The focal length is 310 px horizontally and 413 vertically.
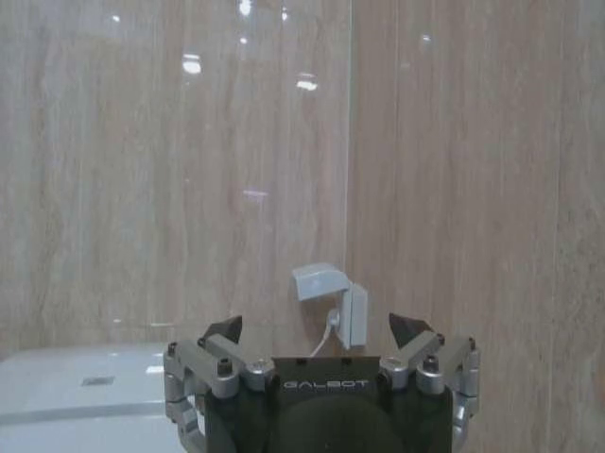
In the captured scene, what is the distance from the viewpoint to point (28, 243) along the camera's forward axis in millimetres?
638

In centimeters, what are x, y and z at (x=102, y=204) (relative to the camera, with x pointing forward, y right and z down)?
(66.6, -44.5, -4.5)

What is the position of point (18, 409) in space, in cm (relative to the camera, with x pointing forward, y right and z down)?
(41.7, -39.4, 18.3)

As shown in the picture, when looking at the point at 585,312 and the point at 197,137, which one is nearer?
the point at 585,312

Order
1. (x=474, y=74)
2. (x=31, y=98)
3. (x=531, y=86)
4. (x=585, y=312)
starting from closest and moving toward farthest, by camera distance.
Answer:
(x=585, y=312) → (x=531, y=86) → (x=474, y=74) → (x=31, y=98)

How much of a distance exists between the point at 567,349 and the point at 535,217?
0.086 meters

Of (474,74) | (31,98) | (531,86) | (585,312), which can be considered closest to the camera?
(585,312)

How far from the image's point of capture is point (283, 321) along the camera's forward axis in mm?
725

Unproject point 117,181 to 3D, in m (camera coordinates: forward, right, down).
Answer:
(0.673, -0.415, -0.084)

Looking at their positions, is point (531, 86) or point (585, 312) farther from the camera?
point (531, 86)

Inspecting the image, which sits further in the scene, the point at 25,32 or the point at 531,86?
the point at 25,32

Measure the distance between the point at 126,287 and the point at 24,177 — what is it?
10.63 inches

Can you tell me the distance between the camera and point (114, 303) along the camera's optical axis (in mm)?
663

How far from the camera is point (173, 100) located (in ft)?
2.304

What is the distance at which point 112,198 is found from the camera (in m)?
0.670

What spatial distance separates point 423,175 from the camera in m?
0.452

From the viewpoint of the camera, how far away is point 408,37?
1.647 ft

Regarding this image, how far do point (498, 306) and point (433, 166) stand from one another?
0.567ft

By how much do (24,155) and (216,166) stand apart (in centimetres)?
39.5

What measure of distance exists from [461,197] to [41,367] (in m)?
0.648

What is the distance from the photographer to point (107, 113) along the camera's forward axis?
2.216 ft

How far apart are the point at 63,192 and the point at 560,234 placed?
839mm

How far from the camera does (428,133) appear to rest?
439 millimetres
